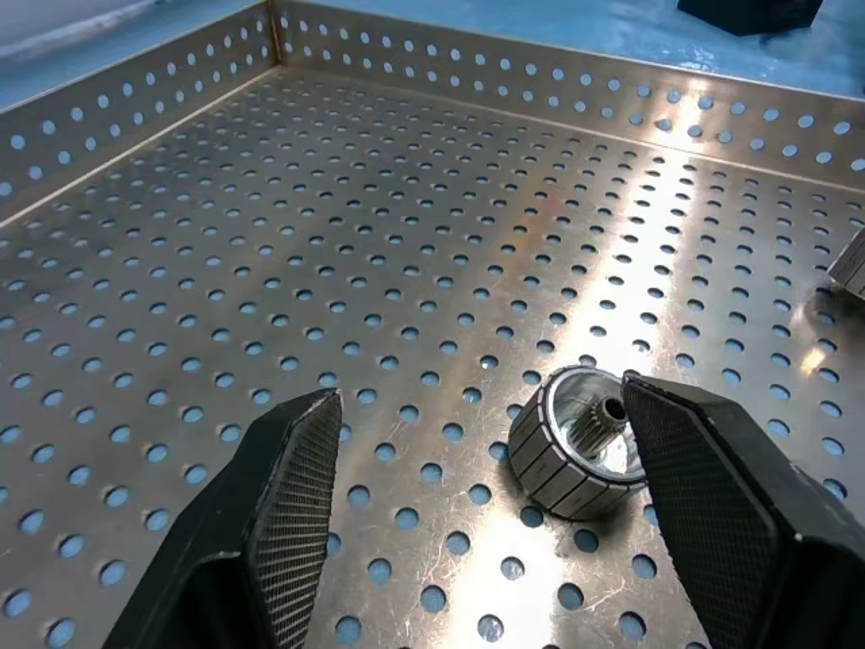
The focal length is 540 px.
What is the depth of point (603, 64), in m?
0.29
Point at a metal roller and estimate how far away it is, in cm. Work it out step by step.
Location: (575, 460)
Endpoints: (552, 373), (591, 518)
Size in the image = sqrt((591 - 552)^2 + (518 - 373)^2) = 150 px
Real size: about 4.3 cm
Distance from the camera = focal length * real size / size in the image = 540 * 4.3 / 150 = 15.5 cm
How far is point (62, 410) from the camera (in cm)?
18.2
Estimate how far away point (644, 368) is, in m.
0.20
